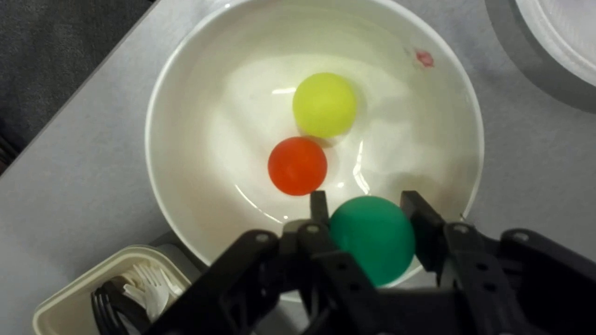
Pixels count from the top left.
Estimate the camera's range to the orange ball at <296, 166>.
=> 22.4 cm
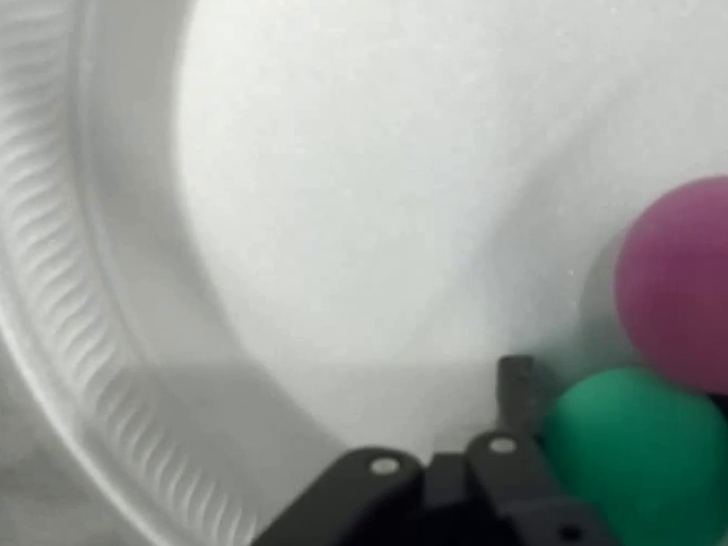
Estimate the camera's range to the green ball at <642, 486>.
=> 13.6 cm
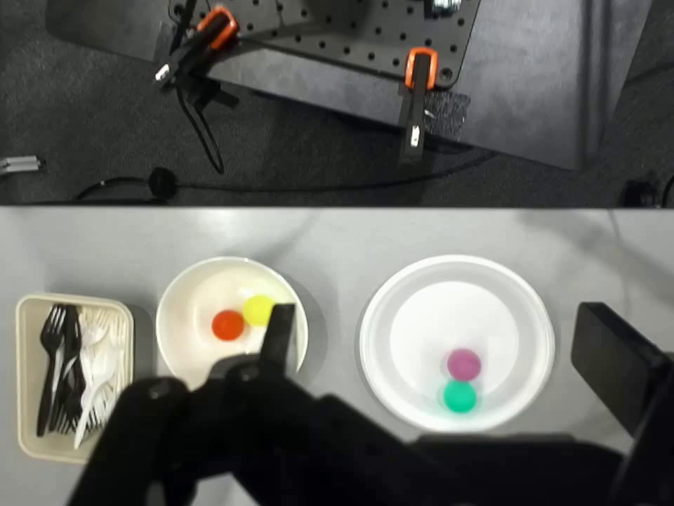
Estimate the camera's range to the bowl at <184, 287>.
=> 61.5 cm
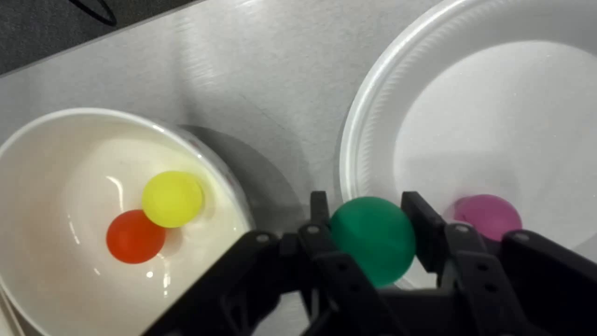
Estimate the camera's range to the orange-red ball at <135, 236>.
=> 24.9 cm
